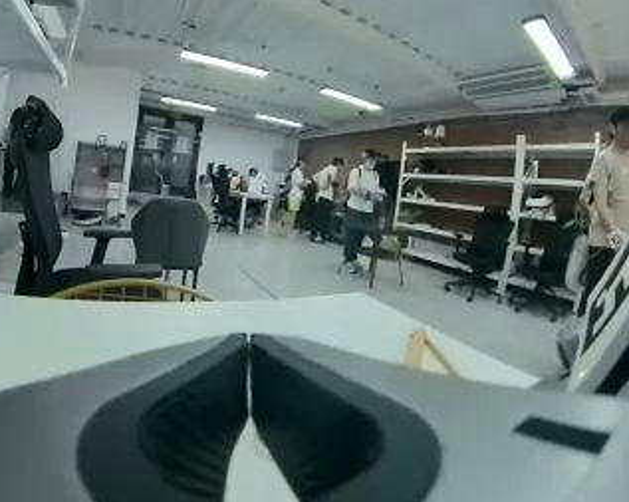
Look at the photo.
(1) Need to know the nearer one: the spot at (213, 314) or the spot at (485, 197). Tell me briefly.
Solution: The spot at (213, 314) is closer.
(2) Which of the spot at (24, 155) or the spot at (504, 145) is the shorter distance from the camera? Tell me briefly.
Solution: The spot at (24, 155) is closest.
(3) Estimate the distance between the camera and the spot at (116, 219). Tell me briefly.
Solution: 4.02 meters, roughly.
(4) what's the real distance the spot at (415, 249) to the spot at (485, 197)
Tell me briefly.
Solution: 1.47 meters
